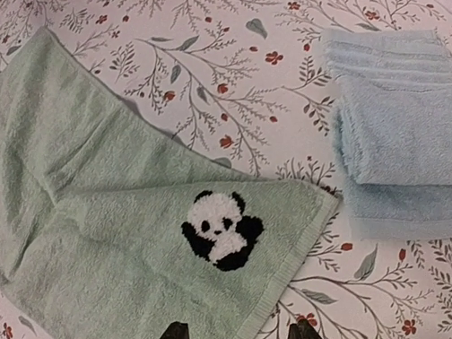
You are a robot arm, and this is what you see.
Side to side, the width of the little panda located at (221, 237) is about 6.1 cm.
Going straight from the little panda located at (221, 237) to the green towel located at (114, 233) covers 9.9 cm.
